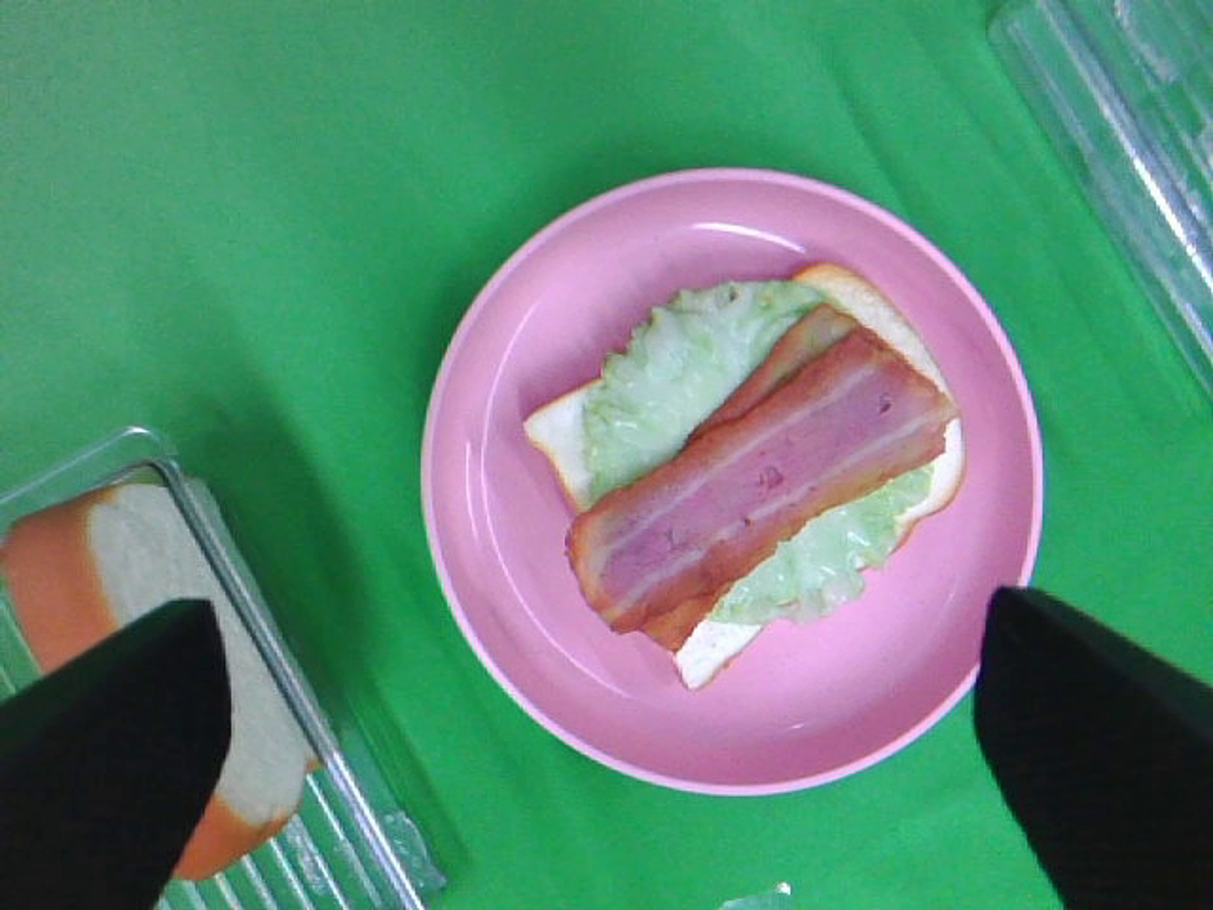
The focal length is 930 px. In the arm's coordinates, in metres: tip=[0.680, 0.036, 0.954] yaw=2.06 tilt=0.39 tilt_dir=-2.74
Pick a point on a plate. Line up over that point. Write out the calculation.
Plate: pixel (831, 692)
Where the gripper would land: (570, 521)
Gap right in the image ≈ 0.094 m
Gap up in the image ≈ -0.061 m
Image right, in the arm's axes = (cos(yaw), sin(yaw)) = (cos(2.06), sin(2.06)) = (-0.470, 0.883)
Image up, in the arm's axes = (-sin(yaw), cos(yaw)) = (-0.883, -0.470)
Move = gap right * image right + gap up * image up = 0.094 * (-0.470, 0.883) + (-0.061) * (-0.883, -0.470) = (0.010, 0.112) m
New position = tip + move = (0.680, 0.036) + (0.010, 0.112) = (0.690, 0.148) m
Distance to move = sqrt(0.010^2 + 0.112^2) = 0.112 m
Lined up already (within 0.02 m)? 0.112 >= 0.02, so no
